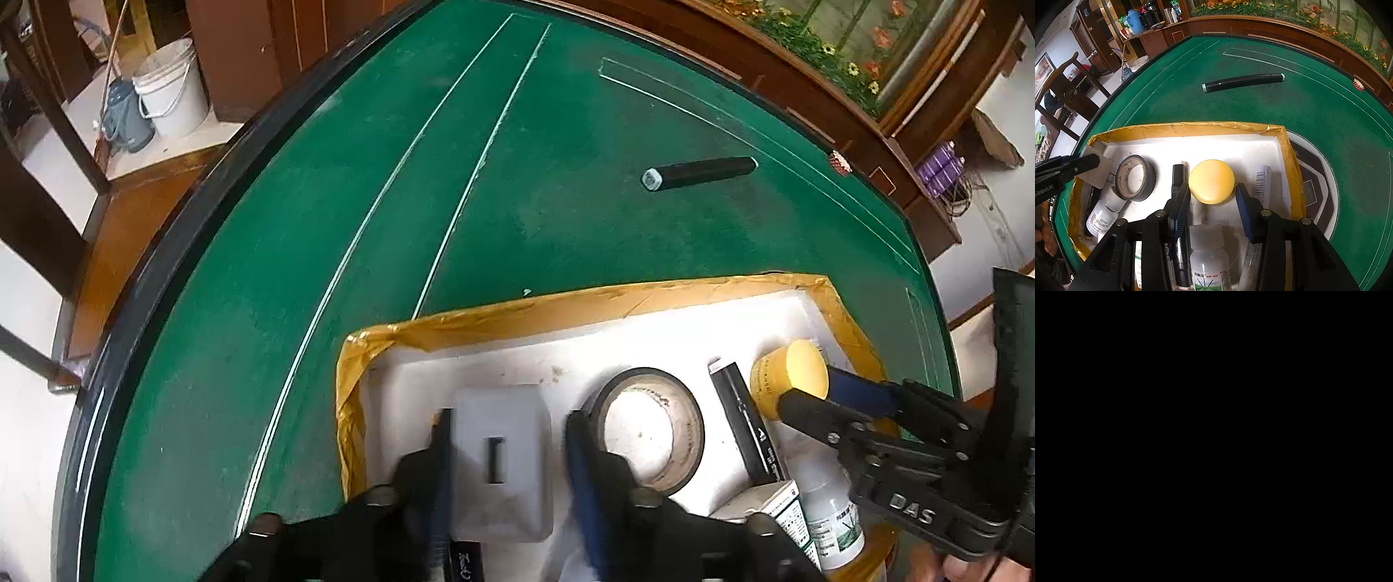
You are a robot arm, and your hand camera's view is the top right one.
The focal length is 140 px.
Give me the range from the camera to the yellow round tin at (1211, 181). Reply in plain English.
11 centimetres, roughly.
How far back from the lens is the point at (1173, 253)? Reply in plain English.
Its depth is about 10 centimetres.
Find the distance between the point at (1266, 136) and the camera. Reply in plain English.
About 14 centimetres from the camera.
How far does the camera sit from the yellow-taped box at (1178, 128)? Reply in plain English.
Maybe 14 centimetres.
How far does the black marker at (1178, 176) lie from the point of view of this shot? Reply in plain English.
Depth: 14 centimetres.
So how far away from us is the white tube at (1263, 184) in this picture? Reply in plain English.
The depth is 13 centimetres.
